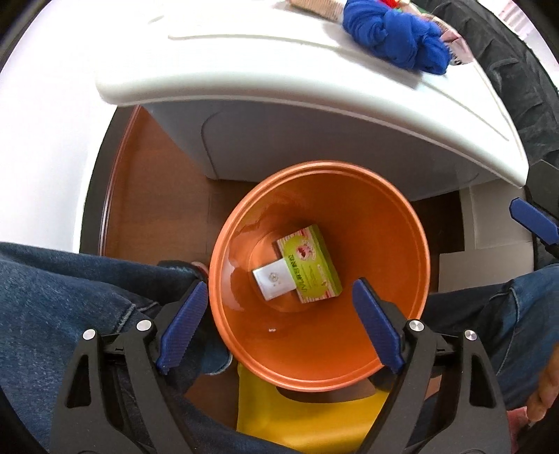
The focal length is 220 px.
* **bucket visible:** yes
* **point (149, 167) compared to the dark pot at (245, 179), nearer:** no dark pot in view
